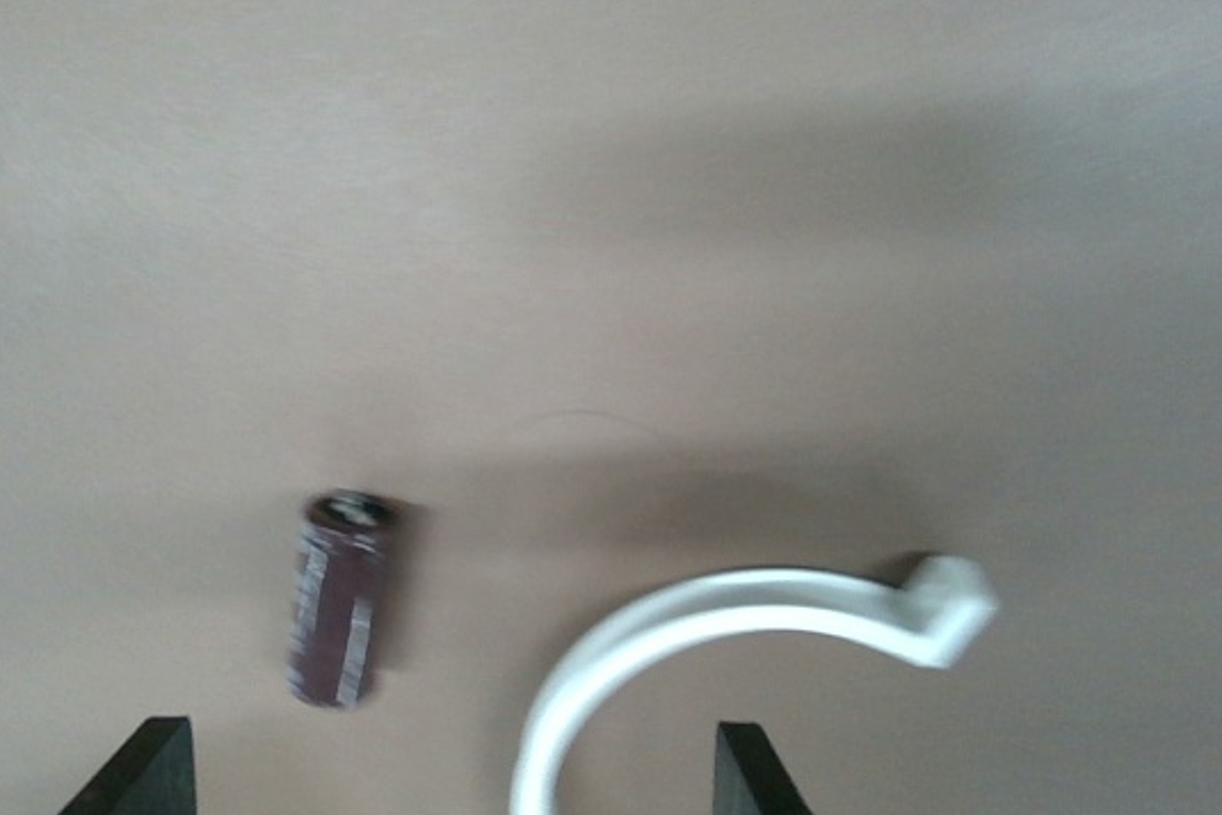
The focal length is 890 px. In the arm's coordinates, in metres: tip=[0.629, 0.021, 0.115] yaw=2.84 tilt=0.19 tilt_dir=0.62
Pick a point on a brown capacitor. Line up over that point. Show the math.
Brown capacitor: at (348, 537)
Where the gripper would land: (521, 539)
Offset right in the image ≈ -0.049 m
Offset up in the image ≈ 0.009 m
Image right, in the arm's axes = (cos(yaw), sin(yaw)) = (cos(2.84), sin(2.84)) = (-0.955, 0.297)
Image up, in the arm's axes = (-sin(yaw), cos(yaw)) = (-0.297, -0.955)
Move = offset right × image right + offset up × image up = -0.049 × (-0.955, 0.297) + 0.009 × (-0.297, -0.955) = (0.044, -0.023) m
Goal = tip + move = (0.629, 0.021) + (0.044, -0.023) = (0.673, -0.002) m
Length of the move = √(0.044² + (-0.023)²) = 0.050 m
Lined up already (within 0.02 m)? 0.050 ≥ 0.02, so no
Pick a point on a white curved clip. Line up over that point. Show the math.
White curved clip: at (926, 619)
Where the gripper would land: (521, 539)
Offset right in the image ≈ 0.117 m
Offset up in the image ≈ -0.014 m
Image right, in the arm's axes = (cos(yaw), sin(yaw)) = (cos(2.84), sin(2.84)) = (-0.955, 0.297)
Image up, in the arm's axes = (-sin(yaw), cos(yaw)) = (-0.297, -0.955)
Move = offset right × image right + offset up × image up = 0.117 × (-0.955, 0.297) + (-0.014) × (-0.297, -0.955) = (-0.108, 0.048) m
Goal = tip + move = (0.629, 0.021) + (-0.108, 0.048) = (0.521, 0.069) m
Length of the move = √((-0.108)² + 0.048²) = 0.118 m
Lined up already (within 0.02 m)? 0.118 ≥ 0.02, so no
